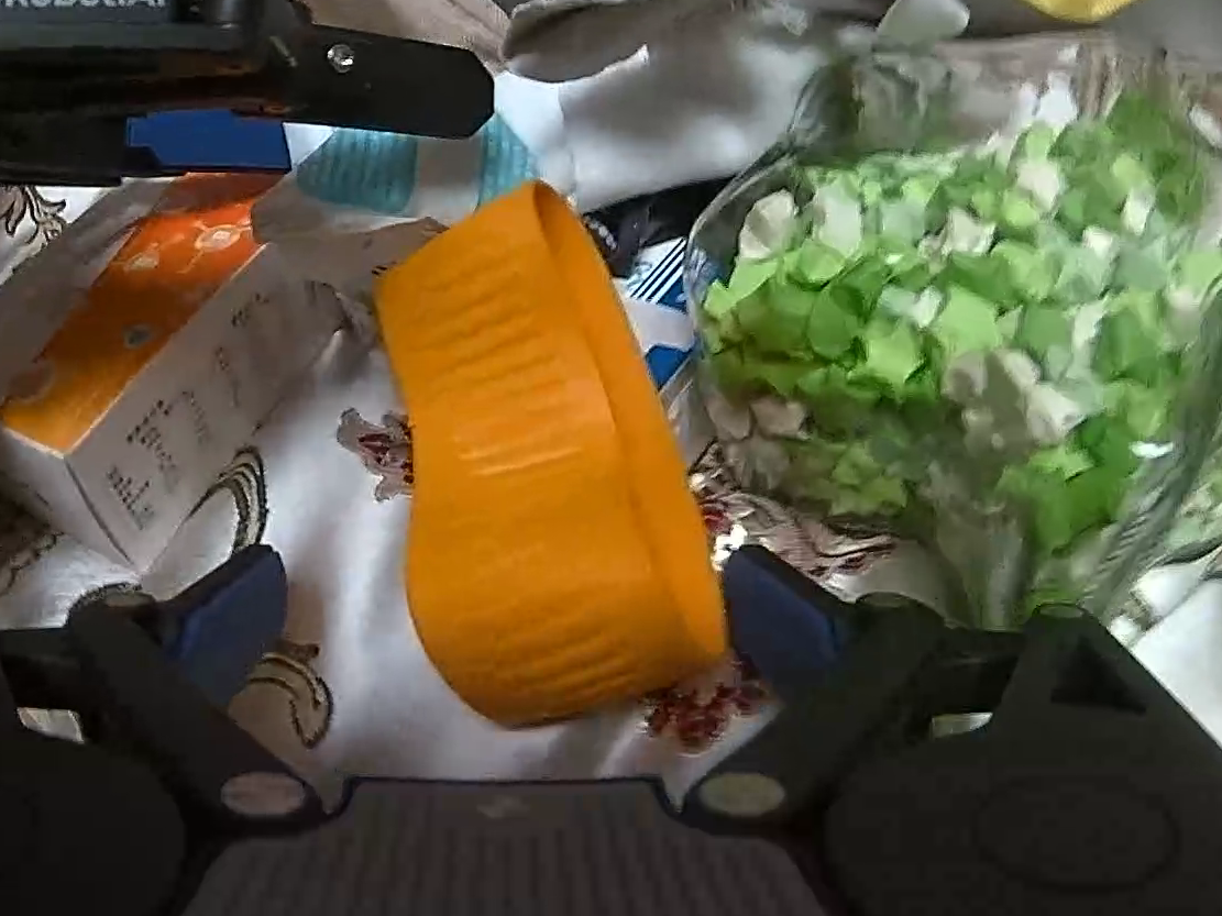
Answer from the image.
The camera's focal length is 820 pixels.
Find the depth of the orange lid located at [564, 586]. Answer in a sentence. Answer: The camera sees the orange lid located at [564, 586] at a depth of 11.9 cm.
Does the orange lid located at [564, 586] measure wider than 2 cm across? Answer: yes
